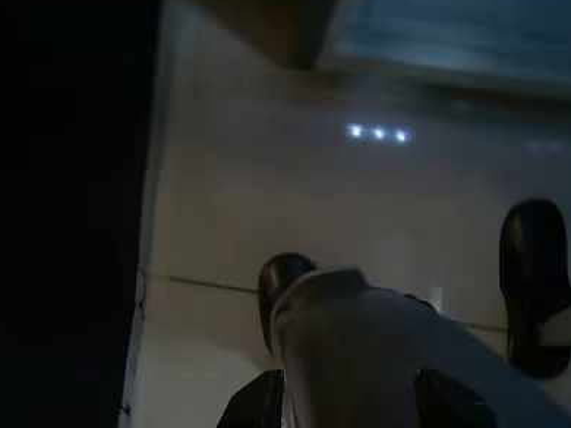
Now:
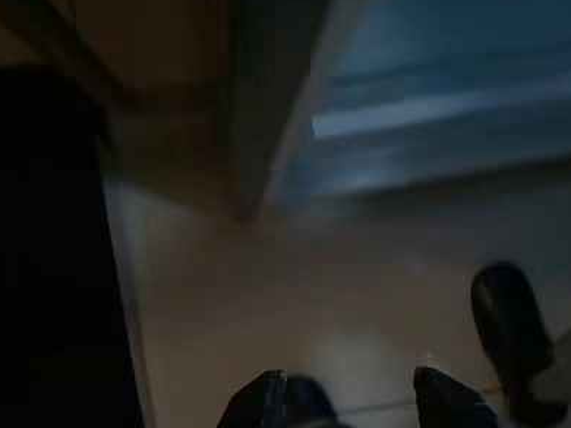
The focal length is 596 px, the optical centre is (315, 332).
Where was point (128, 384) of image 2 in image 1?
[132, 208]
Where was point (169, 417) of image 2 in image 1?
[165, 254]
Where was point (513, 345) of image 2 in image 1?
[531, 285]
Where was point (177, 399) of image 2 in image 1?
[179, 239]
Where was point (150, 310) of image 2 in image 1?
[176, 138]
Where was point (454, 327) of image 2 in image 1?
[477, 253]
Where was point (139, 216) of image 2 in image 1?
[193, 36]
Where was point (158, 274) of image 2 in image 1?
[196, 104]
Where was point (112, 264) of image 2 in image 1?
[150, 78]
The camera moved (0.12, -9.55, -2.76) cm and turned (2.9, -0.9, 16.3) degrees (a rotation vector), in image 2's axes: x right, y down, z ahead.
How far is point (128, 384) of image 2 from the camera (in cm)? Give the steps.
Same point in image 1: (132, 208)
Lens distortion: small
With the camera's turn undone = (132, 208) rotated by (-2.9, 0.9, -16.3) degrees = (120, 293)
Shift in y = 293 − 384 = -91 px
Pixels from centre = 293 − 332 = -39 px
Depth = (focal length × move down − pixels from centre × move ahead) ÷ shift = (596 × (-9.55) − (-39) × (-2.76)) ÷ (-91) = (-5691.8 − 107.64) ÷ (-91) = -5799.44 ÷ (-91) = 63.7 cm
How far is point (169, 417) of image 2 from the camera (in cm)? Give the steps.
Same point in image 1: (165, 254)
Lens distortion: small
With the camera's turn undone = (165, 254) rotated by (-2.9, 0.9, -16.3) degrees = (164, 328)
Shift in y = 328 − 417 = -89 px
Pixels from centre = 328 − 332 = -4 px
Depth = (focal length × move down − pixels from centre × move ahead) ÷ shift = (596 × (-9.55) − (-4) × (-2.76)) ÷ (-89) = (-5691.8 − 11.04) ÷ (-89) = -5702.84 ÷ (-89) = 64.1 cm
